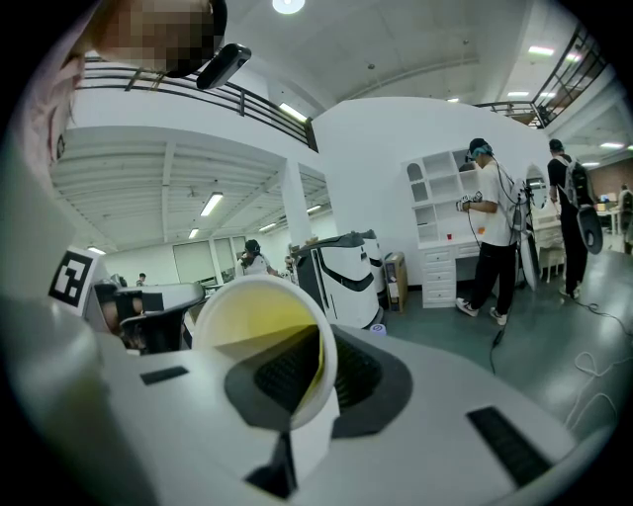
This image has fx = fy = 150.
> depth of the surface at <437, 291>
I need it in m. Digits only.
1.4
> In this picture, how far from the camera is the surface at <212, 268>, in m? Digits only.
4.9
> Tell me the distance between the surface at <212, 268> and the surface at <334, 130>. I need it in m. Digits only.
5.9
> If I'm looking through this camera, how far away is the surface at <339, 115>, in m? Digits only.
2.2
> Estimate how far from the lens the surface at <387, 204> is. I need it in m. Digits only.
2.0
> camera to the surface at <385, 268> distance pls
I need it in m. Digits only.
1.6
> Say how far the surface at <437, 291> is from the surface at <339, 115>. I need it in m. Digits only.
3.2
